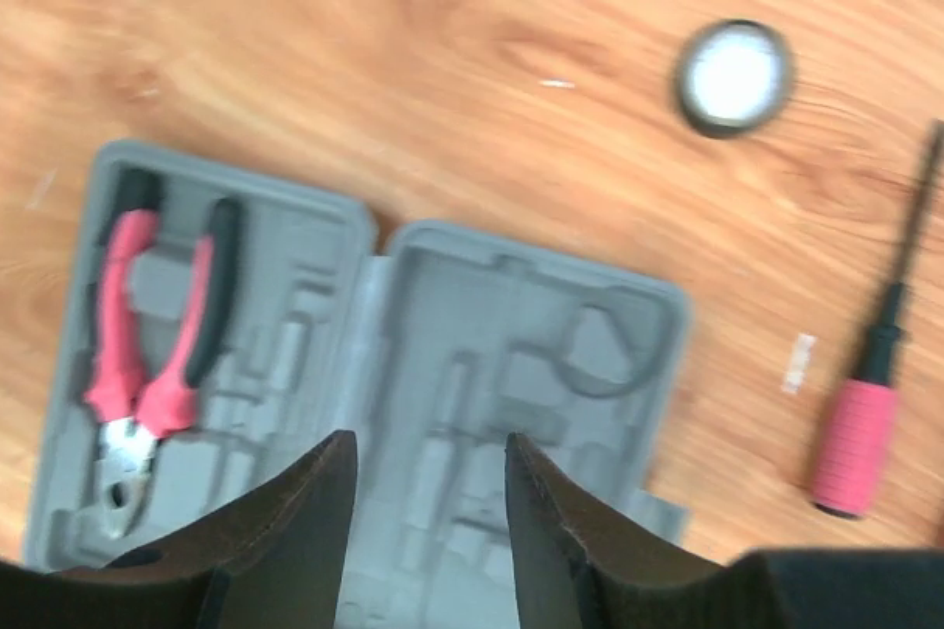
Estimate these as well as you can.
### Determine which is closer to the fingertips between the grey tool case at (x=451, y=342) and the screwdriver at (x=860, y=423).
The grey tool case.

